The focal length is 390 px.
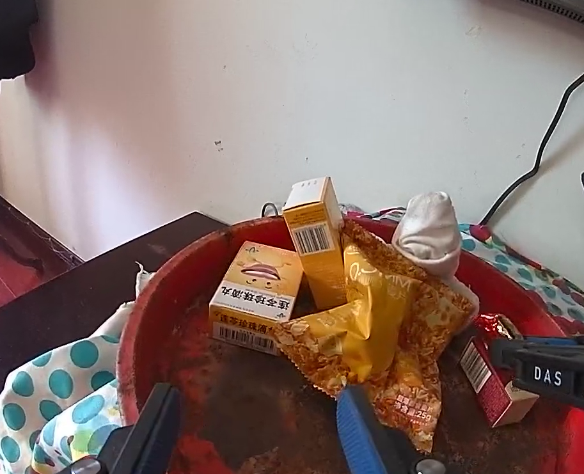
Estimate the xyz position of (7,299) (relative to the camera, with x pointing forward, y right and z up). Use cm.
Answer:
(105.8, -95.2, -18.2)

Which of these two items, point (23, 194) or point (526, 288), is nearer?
point (526, 288)

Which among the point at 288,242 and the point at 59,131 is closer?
the point at 288,242

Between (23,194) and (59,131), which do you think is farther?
(23,194)

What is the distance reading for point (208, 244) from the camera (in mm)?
290

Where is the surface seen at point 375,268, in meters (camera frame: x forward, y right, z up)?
(0.269, 0.058, -0.021)

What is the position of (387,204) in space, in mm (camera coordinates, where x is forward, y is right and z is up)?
(548, 137, 48)

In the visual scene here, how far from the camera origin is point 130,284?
52.6 cm

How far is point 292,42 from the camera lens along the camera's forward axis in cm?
53.6

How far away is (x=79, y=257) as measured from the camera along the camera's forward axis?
3.812ft

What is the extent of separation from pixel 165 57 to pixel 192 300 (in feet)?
1.907

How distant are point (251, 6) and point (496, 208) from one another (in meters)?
0.464

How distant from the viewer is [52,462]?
20.9 centimetres

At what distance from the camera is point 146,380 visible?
19.4 cm

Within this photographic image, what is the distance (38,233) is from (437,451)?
155.9 centimetres

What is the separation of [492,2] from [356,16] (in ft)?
0.605

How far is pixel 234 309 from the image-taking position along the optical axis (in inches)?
9.43

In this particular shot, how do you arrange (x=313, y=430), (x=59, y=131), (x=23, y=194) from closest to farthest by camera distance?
1. (x=313, y=430)
2. (x=59, y=131)
3. (x=23, y=194)

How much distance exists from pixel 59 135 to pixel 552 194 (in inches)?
46.66

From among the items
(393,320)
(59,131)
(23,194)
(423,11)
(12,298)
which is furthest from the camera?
(23,194)

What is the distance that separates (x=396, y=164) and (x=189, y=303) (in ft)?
1.187

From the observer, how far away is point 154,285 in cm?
23.6

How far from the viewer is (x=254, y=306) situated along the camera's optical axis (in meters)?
0.246
